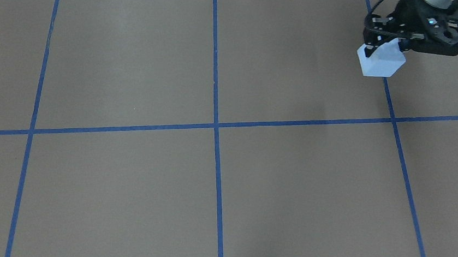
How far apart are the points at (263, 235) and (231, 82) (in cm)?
33.7
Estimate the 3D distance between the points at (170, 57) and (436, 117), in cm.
63.1
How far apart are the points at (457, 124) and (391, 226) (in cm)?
28.9
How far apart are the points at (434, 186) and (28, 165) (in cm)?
84.9
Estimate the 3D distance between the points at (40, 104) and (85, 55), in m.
0.145
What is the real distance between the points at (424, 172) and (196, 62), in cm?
55.9
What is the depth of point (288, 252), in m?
0.732
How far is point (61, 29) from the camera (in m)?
0.916
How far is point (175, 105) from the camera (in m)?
0.847
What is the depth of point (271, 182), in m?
0.789
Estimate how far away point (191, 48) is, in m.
0.912
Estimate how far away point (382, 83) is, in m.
0.895
